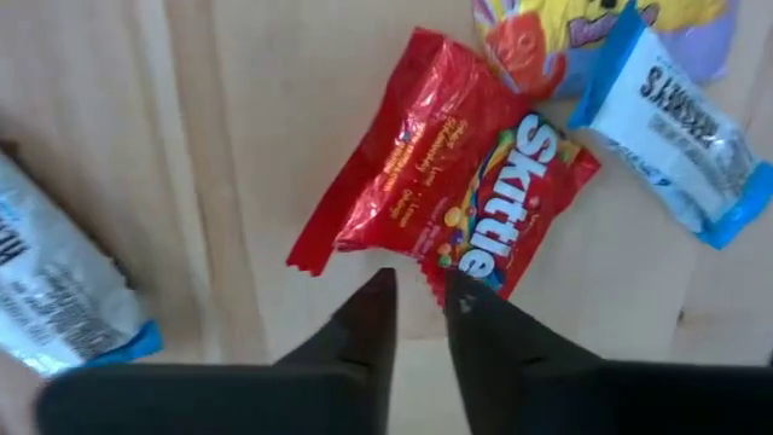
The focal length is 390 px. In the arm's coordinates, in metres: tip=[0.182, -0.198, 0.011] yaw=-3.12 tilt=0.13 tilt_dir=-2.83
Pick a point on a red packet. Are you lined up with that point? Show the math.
Red packet: at (447, 195)
Going straight down, the gripper lands at: (420, 277)
Offset right in the image ≈ 0.008 m
Offset up in the image ≈ 0.025 m
Image right, in the arm's axes = (cos(yaw), sin(yaw)) = (cos(-3.12), sin(-3.12)) = (-1.000, -0.022)
Image up, in the arm's axes = (-sin(yaw), cos(yaw)) = (0.022, -1.000)
Move = offset right × image right + offset up × image up = 0.008 × (-1.000, -0.022) + 0.025 × (0.022, -1.000) = (-0.007, -0.025) m
Goal = tip + move = (0.182, -0.198) + (-0.007, -0.025) = (0.175, -0.223) m
Length of the move = √((-0.007)² + (-0.025)²) = 0.026 m
Lined up (within 0.02 m)? 0.026 ≥ 0.02, so no
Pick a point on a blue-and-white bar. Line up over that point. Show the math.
Blue-and-white bar: at (676, 115)
Going straight down, the gripper lands at: (420, 277)
Offset right in the image ≈ 0.073 m
Offset up in the image ≈ 0.046 m
Image right, in the arm's axes = (cos(yaw), sin(yaw)) = (cos(-3.12), sin(-3.12)) = (-1.000, -0.022)
Image up, in the arm's axes = (-sin(yaw), cos(yaw)) = (0.022, -1.000)
Move = offset right × image right + offset up × image up = 0.073 × (-1.000, -0.022) + 0.046 × (0.022, -1.000) = (-0.072, -0.048) m
Goal = tip + move = (0.182, -0.198) + (-0.072, -0.048) = (0.110, -0.246) m
Length of the move = √((-0.072)² + (-0.048)²) = 0.087 m
Lined up before the move (within 0.02 m)? 0.087 ≥ 0.02, so no
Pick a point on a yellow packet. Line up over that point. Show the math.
Yellow packet: at (580, 30)
Going straight down, the gripper lands at: (420, 277)
Offset right in the image ≈ 0.046 m
Offset up in the image ≈ 0.069 m
Image right, in the arm's axes = (cos(yaw), sin(yaw)) = (cos(-3.12), sin(-3.12)) = (-1.000, -0.022)
Image up, in the arm's axes = (-sin(yaw), cos(yaw)) = (0.022, -1.000)
Move = offset right × image right + offset up × image up = 0.046 × (-1.000, -0.022) + 0.069 × (0.022, -1.000) = (-0.044, -0.070) m
Goal = tip + move = (0.182, -0.198) + (-0.044, -0.070) = (0.138, -0.268) m
Length of the move = √((-0.044)² + (-0.070)²) = 0.083 m
Lined up before the move (within 0.02 m)? 0.083 ≥ 0.02, so no
